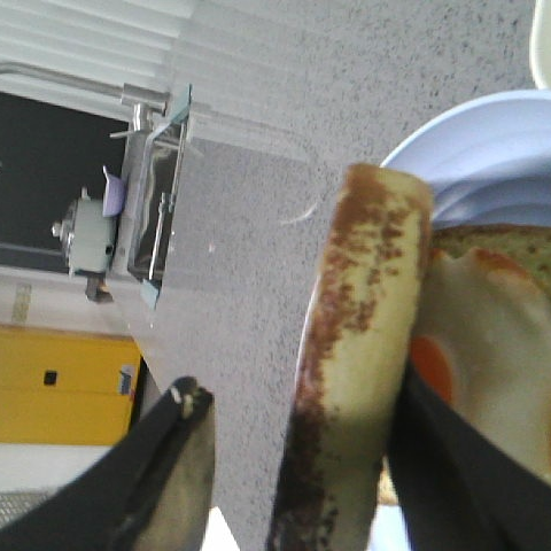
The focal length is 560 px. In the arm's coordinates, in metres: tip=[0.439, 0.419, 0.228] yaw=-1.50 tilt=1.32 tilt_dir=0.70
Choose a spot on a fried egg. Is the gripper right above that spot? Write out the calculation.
Fried egg: pixel (494, 356)
Spot straight below the gripper: (550, 444)
Error right in the image ≈ -0.010 m
Error up in the image ≈ 0.027 m
Image right, in the arm's axes = (cos(yaw), sin(yaw)) = (cos(-1.50), sin(-1.50)) = (0.071, -0.997)
Image up, in the arm's axes = (-sin(yaw), cos(yaw)) = (0.997, 0.071)
Move = error right × image right + error up × image up = -0.010 × (0.071, -0.997) + 0.027 × (0.997, 0.071) = (0.026, 0.012) m
New position = tip + move = (0.439, 0.419) + (0.026, 0.012) = (0.465, 0.431) m
Distance to move = √(0.026² + 0.012²) = 0.029 m
Lined up (within 0.02 m)? 0.029 ≥ 0.02, so no
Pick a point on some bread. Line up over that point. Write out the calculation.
Bread: pixel (362, 343)
Spot straight below the gripper: (550, 444)
Error right in the image ≈ 0.030 m, after correcting for the viewing angle (in raw pixels, the point is left of the landing spot)
Error up in the image ≈ 0.004 m
Image right, in the arm's axes = (cos(yaw), sin(yaw)) = (cos(-1.50), sin(-1.50)) = (0.071, -0.997)
Image up, in the arm's axes = (-sin(yaw), cos(yaw)) = (0.997, 0.071)
Move = error right × image right + error up × image up = 0.030 × (0.071, -0.997) + 0.004 × (0.997, 0.071) = (0.006, -0.030) m
New position = tip + move = (0.439, 0.419) + (0.006, -0.030) = (0.445, 0.389) m
Distance to move = √(0.006² + (-0.030)²) = 0.031 m
Already lined up (within 0.02 m)? 0.031 ≥ 0.02, so no
